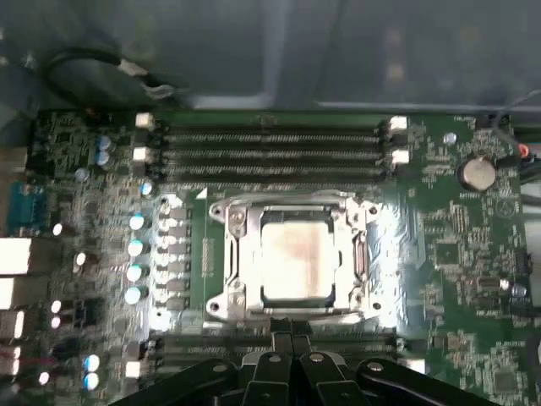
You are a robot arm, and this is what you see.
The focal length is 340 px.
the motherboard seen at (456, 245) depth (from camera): 21 cm
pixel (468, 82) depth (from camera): 18 cm
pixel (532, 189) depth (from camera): 23 cm
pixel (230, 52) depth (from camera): 16 cm
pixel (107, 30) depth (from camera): 14 cm
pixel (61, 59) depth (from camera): 15 cm
